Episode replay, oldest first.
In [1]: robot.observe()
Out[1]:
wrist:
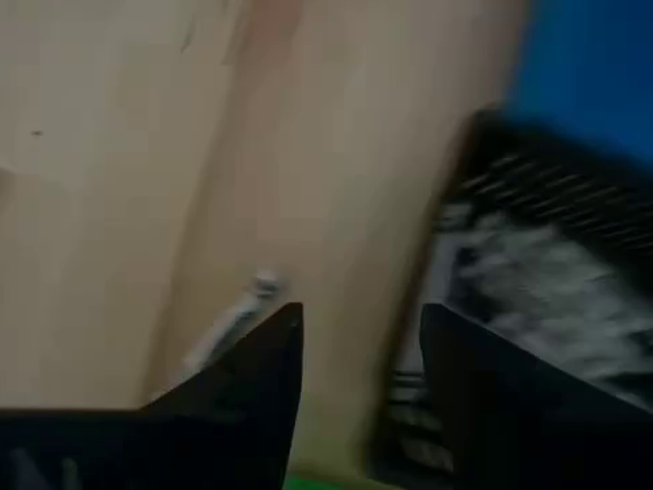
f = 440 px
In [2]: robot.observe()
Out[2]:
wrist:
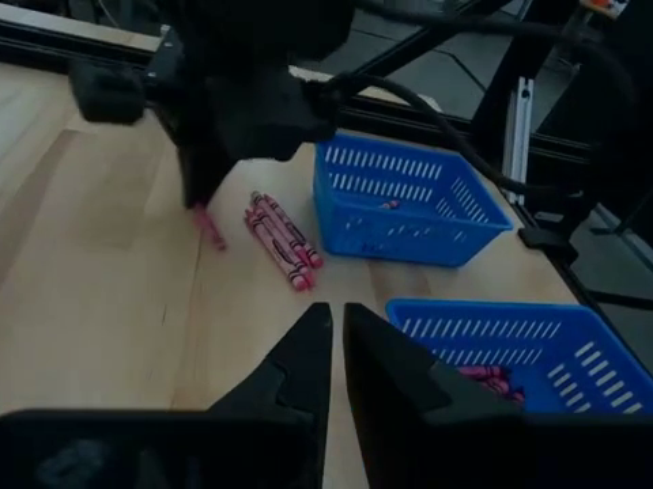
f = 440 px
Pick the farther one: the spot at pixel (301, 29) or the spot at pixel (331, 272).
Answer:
spot at pixel (331, 272)
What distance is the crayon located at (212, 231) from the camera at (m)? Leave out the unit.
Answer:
0.34
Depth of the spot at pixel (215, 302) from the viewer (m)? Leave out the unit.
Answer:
0.29
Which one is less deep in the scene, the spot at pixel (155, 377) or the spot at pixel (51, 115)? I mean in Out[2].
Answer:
spot at pixel (155, 377)
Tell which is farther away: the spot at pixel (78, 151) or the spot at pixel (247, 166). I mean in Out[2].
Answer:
spot at pixel (247, 166)
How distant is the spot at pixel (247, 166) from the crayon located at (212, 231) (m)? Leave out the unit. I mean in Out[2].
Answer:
0.11
